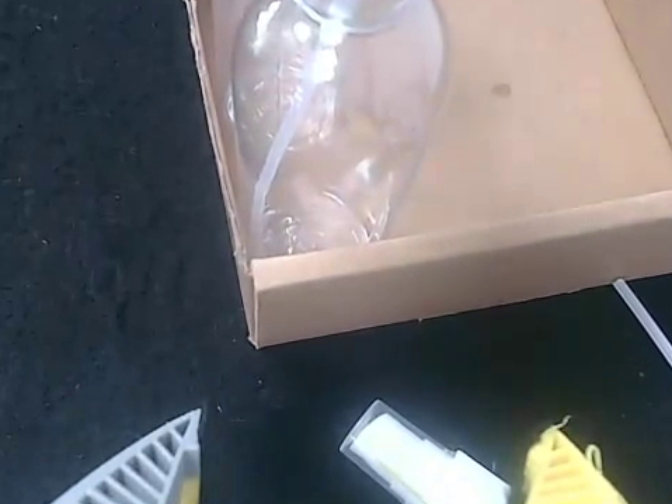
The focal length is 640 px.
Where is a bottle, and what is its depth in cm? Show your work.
Pixel: (338, 62)
Opposite edges: (234, 119), (429, 119)
Apparent size = 429 - 234 = 195 px
Real size ≈ 6.7 cm
Depth = focal length × real size / apparent size = 640 × 6.7 / 195 = 22.0 cm
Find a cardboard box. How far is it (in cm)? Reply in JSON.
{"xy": [578, 170], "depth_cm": 21.6}
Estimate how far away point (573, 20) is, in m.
0.236
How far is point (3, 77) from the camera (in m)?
0.219
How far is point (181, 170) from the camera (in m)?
0.210
